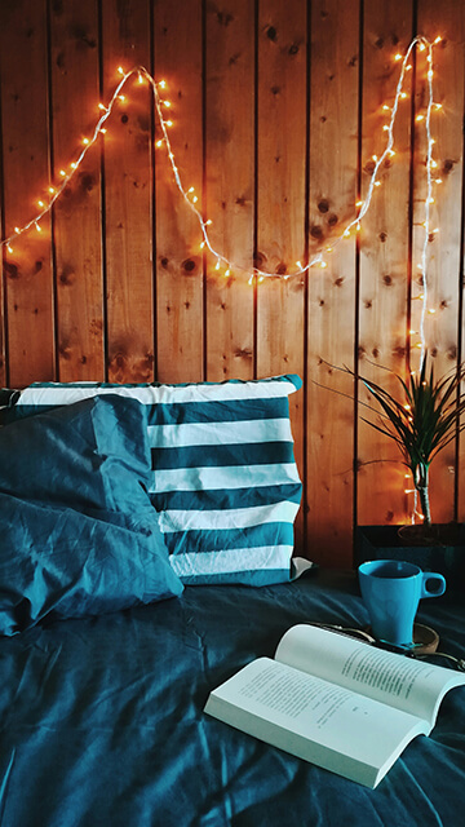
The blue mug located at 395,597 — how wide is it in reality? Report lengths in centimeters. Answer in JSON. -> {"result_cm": 9.7}
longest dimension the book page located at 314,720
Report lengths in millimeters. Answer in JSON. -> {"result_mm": 191}
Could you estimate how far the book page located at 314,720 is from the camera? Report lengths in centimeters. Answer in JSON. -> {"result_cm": 85.0}
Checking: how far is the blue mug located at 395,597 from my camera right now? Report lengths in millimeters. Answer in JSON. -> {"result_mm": 1016}
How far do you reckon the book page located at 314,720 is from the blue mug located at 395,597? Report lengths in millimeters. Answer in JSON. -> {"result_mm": 218}
